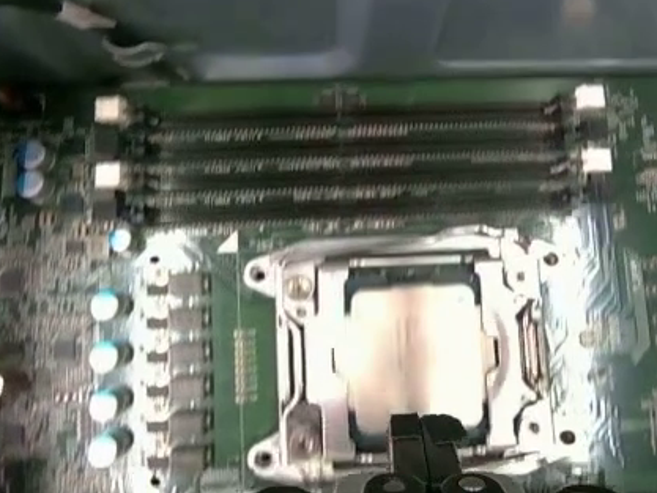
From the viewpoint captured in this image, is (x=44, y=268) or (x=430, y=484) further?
(x=44, y=268)

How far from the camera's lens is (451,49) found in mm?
188

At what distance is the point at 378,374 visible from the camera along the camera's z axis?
190 mm

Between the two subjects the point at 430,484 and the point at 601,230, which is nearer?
the point at 430,484

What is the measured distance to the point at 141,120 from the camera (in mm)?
196

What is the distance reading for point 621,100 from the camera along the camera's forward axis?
20.6 cm

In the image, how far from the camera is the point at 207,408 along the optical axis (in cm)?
19.5

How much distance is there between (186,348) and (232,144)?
0.213 feet

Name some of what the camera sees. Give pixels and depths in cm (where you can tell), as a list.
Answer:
- thin wire locking lever [355, 246]
- cpu cover [304, 347]: 19.3 cm

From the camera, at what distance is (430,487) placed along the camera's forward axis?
4.75 inches

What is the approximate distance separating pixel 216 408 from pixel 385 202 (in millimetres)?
82

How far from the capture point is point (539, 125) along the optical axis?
0.660 feet

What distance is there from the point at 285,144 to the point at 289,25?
0.132 feet

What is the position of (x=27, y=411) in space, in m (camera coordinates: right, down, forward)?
(-0.089, 0.049, 0.196)

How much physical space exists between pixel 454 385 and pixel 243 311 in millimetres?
68

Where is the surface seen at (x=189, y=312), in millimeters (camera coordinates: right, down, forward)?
(-42, 20, 196)

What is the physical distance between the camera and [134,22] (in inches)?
6.82
